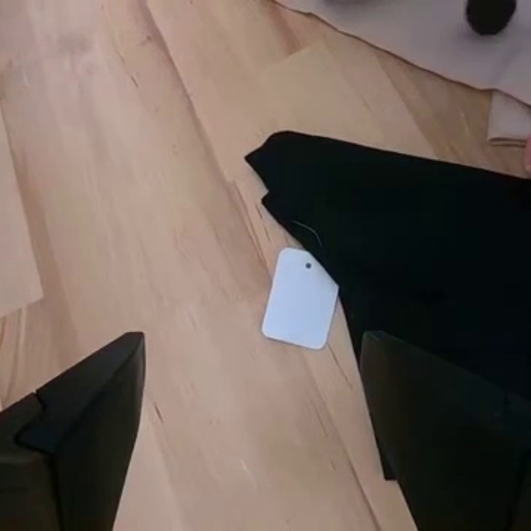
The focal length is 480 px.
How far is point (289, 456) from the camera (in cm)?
24.4
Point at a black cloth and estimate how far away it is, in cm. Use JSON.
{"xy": [519, 273], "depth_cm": 23.0}
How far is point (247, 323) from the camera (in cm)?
27.0
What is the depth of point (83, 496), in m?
0.068
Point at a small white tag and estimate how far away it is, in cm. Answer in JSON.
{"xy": [303, 295], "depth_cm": 26.4}
